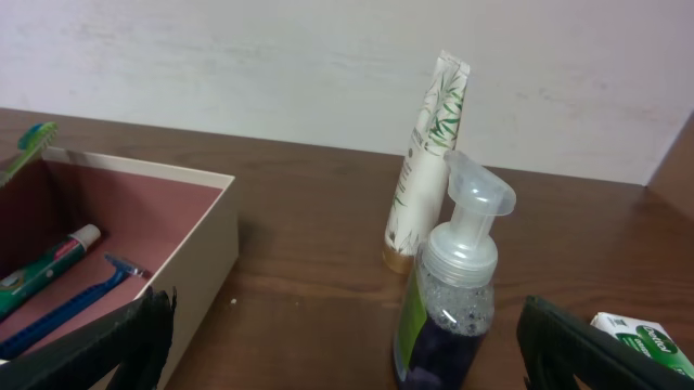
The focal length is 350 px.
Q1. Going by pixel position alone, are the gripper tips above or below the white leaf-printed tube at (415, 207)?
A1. In the picture, the gripper tips are below the white leaf-printed tube at (415, 207).

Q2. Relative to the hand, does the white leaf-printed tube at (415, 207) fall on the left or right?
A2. right

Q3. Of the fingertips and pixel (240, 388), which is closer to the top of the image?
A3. The fingertips are nearer the top of the image than pixel (240, 388).

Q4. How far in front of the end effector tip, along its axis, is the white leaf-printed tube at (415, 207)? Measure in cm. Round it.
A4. Around 21 cm forward.

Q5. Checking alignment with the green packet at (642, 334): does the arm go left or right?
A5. Going by the photo, right.

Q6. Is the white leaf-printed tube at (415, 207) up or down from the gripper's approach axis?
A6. It's down in the gripper's frame.

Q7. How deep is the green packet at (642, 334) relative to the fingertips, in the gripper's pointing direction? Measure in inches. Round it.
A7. 6 in or so.

